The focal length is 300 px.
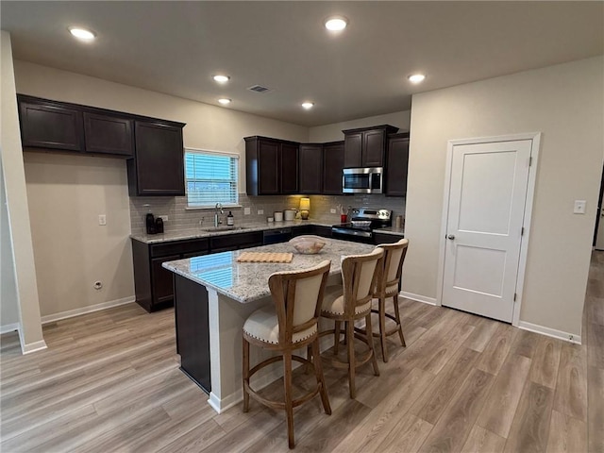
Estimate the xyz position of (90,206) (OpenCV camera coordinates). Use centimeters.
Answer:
(-250, -24, 356)

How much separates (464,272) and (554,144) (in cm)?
162

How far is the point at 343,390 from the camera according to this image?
2.26m

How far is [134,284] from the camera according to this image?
397 cm

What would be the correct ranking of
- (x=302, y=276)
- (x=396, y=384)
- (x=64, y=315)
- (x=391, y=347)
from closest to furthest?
(x=302, y=276)
(x=396, y=384)
(x=391, y=347)
(x=64, y=315)

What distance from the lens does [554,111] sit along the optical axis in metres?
2.98

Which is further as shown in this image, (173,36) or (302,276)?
(173,36)

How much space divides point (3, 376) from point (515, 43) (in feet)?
16.3

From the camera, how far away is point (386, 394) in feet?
7.30

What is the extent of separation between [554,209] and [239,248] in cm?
375

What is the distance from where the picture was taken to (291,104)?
14.6ft

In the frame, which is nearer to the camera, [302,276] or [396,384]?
[302,276]

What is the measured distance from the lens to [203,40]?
2.54 m

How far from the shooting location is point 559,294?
3.09m

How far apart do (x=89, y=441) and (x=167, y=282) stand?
79.7 inches

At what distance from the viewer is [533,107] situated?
3082 millimetres

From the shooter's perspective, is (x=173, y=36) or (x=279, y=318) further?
(x=173, y=36)

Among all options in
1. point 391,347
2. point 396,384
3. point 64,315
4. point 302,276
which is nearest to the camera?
point 302,276

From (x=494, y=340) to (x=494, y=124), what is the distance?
230cm

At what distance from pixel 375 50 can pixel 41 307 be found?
434 cm

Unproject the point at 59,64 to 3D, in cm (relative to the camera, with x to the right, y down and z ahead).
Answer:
(-246, -165, 307)

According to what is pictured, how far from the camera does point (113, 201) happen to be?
3732 millimetres

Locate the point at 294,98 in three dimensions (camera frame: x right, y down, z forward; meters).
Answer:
(-0.10, -1.76, 4.16)
